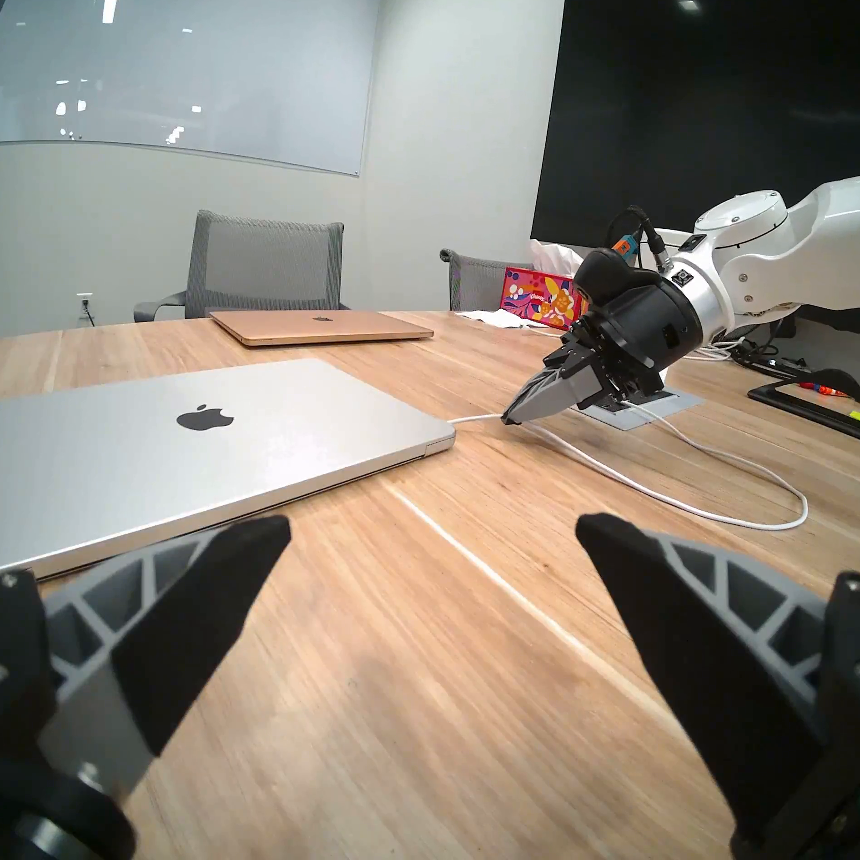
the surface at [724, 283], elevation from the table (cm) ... 15.9
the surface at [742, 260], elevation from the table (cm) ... 17.9
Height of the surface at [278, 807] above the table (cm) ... 0.0
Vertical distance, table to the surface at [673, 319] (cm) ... 12.4
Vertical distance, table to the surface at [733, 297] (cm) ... 15.0
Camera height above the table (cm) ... 15.6
